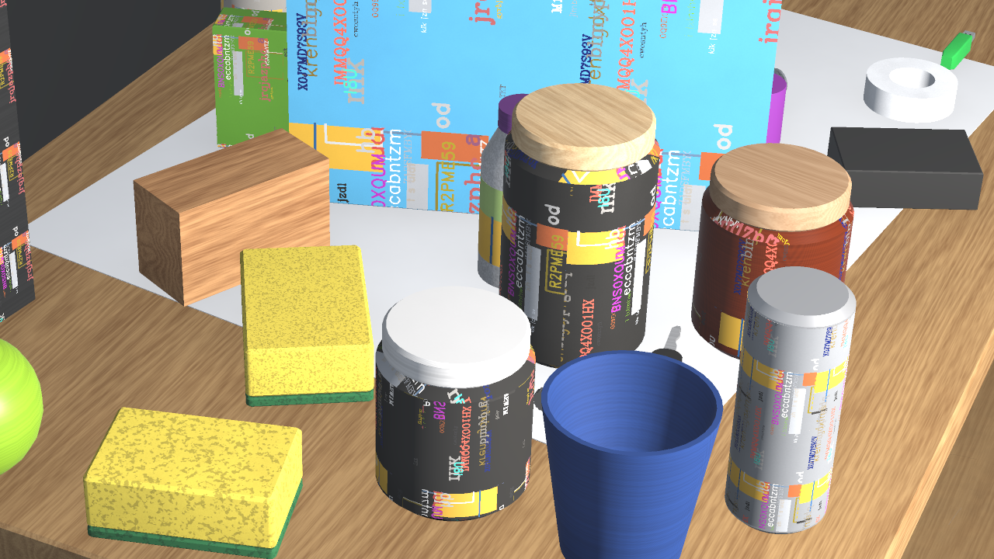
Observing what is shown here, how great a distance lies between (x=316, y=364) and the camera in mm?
1164

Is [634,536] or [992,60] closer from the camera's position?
[634,536]

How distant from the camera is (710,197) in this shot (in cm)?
120.9

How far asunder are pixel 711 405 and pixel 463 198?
0.351 metres

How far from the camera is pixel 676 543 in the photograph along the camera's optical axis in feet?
3.468

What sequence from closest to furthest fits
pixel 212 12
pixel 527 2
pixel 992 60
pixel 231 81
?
pixel 527 2 → pixel 231 81 → pixel 992 60 → pixel 212 12

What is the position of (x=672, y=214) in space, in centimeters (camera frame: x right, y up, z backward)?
(11.0, 4.1, -134.5)

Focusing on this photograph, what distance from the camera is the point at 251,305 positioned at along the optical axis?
119.3 cm

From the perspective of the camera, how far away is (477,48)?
4.257ft

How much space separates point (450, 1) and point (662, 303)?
0.726 feet

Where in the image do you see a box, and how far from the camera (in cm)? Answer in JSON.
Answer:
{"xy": [908, 167], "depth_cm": 137.4}

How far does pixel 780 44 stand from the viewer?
1585mm

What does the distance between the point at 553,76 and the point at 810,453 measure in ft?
1.113

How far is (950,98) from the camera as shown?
1.488 meters

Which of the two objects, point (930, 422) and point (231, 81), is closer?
point (930, 422)

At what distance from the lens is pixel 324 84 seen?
1321 mm

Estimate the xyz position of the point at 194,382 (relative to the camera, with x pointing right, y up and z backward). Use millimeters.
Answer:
(-169, -57, -1194)

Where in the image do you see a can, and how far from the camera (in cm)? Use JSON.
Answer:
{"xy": [789, 398], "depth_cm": 104.7}

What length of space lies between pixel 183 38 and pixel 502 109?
755mm
